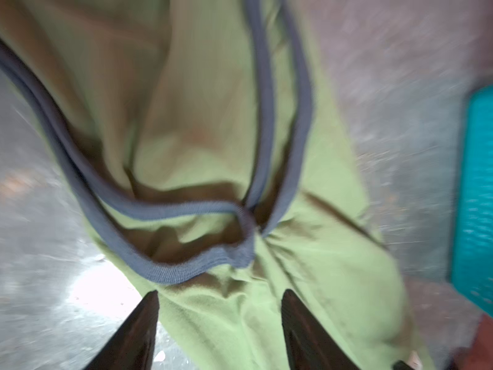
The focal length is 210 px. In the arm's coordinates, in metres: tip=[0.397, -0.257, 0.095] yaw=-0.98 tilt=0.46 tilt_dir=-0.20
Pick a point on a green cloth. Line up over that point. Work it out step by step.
Green cloth: at (145, 68)
Where the gripper would land: (184, 236)
Gap right in the image ≈ -0.024 m
Gap up in the image ≈ 0.118 m
Image right, in the arm's axes = (cos(yaw), sin(yaw)) = (cos(-0.98), sin(-0.98)) = (0.557, -0.830)
Image up, in the arm's axes = (-sin(yaw), cos(yaw)) = (0.830, 0.557)
Move = gap right × image right + gap up × image up = -0.024 × (0.557, -0.830) + 0.118 × (0.830, 0.557) = (0.085, 0.086) m
Target = tip + move = (0.397, -0.257) + (0.085, 0.086) = (0.482, -0.171) m
Distance to move = √(0.085² + 0.086²) = 0.121 m
Lined up before moving (within 0.02 m)? 0.121 ≥ 0.02, so no
